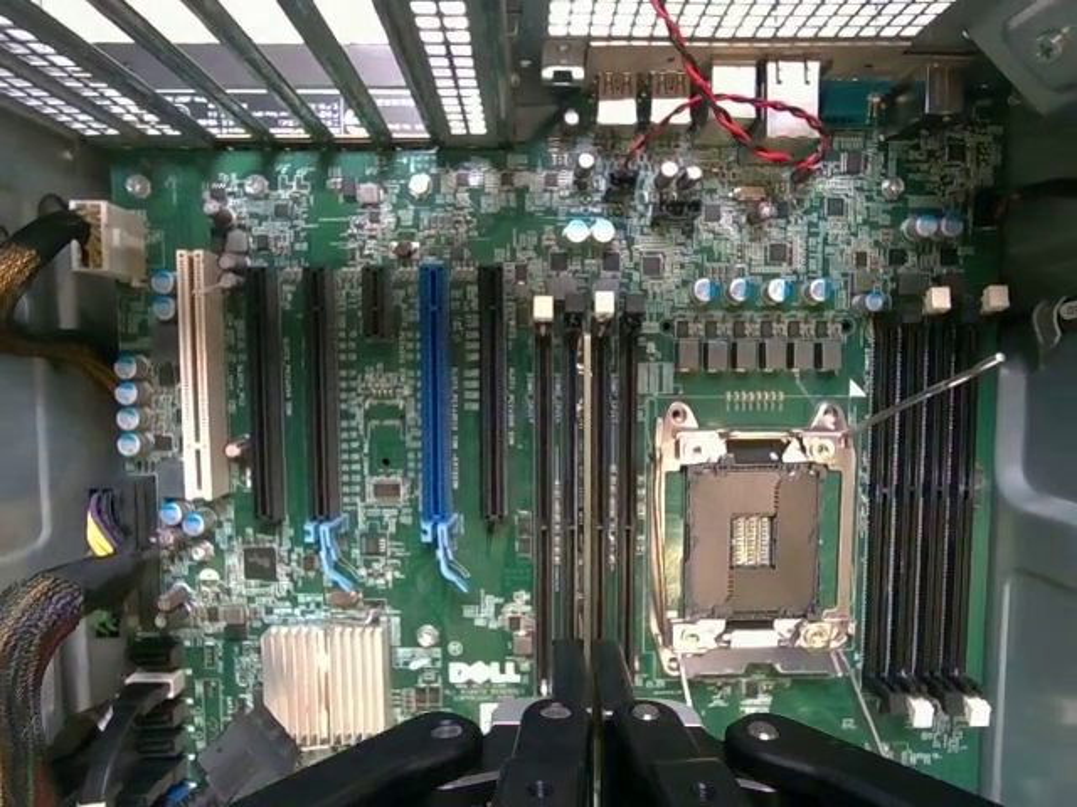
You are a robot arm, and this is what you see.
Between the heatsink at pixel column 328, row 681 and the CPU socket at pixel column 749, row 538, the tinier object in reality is the heatsink.
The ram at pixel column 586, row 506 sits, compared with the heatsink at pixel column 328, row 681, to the right in the photo.
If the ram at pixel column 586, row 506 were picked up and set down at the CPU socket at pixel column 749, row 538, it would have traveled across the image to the right.
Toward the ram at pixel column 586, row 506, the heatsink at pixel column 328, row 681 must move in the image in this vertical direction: up.
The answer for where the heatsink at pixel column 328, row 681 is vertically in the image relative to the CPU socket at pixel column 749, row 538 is down.
